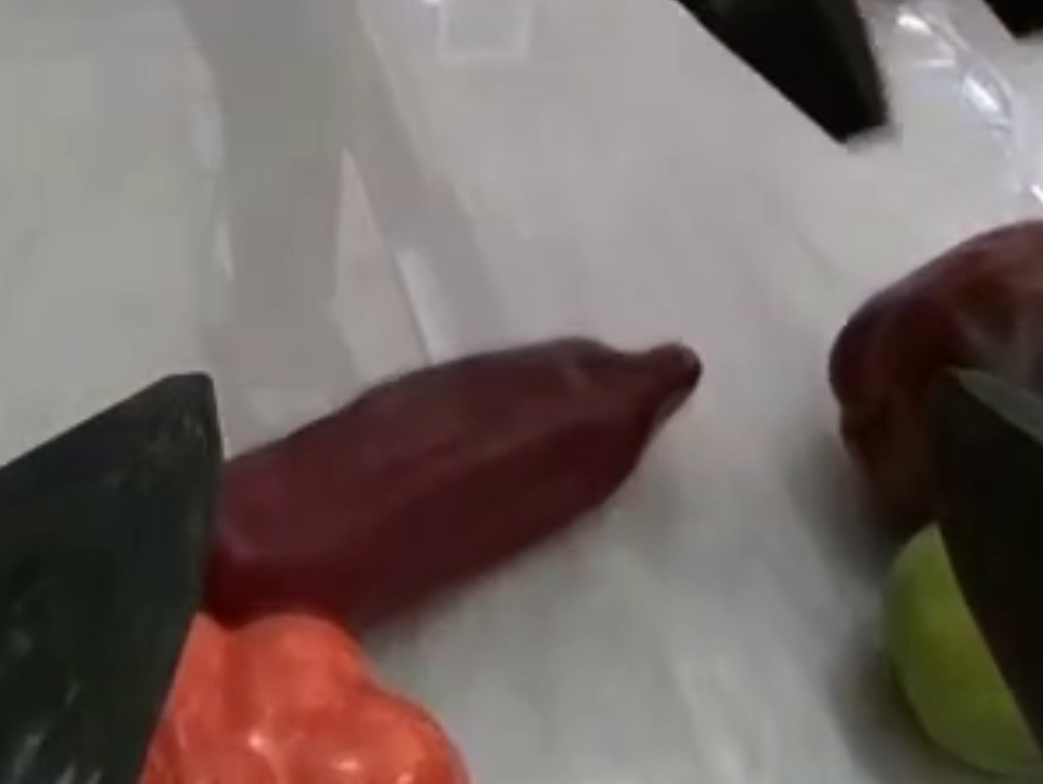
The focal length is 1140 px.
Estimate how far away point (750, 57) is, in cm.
21.8
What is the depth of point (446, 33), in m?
0.416
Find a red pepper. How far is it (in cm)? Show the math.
Location: (491, 442)
Edges: (402, 377), (492, 564)
Apparent size = sqrt((492 - 402)**2 + (564 - 377)**2) = 208 px
Real size ~ 4.3 cm
Distance from the camera = focal length * real size / apparent size = 1140 * 4.3 / 208 = 23.6 cm
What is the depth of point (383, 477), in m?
0.222
